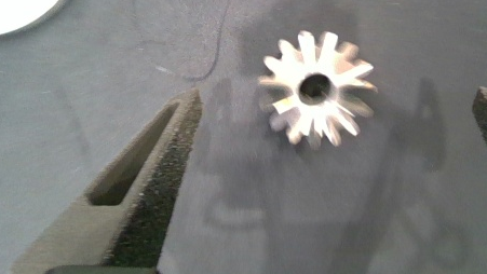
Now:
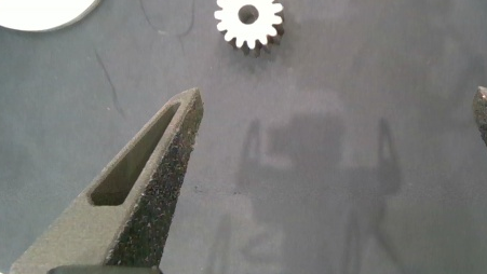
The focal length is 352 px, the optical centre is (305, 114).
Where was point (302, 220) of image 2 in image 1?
out of view
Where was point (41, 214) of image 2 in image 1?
out of view
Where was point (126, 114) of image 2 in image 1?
hidden
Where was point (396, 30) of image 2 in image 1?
out of view
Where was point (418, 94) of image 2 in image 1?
out of view
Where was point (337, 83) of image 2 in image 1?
[417, 185]
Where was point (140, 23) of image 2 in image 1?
[131, 49]
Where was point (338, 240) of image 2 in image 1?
out of view
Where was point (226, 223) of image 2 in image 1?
out of view
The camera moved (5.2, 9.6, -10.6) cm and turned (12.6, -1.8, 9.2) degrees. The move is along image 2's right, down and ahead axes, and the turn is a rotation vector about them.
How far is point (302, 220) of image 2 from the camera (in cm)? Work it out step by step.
In image 1: out of view, so can't triangulate
Depth by eye ~ 29.0 cm
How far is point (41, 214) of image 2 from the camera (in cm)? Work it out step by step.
In image 1: out of view, so can't triangulate
Depth by eye ~ 29.1 cm
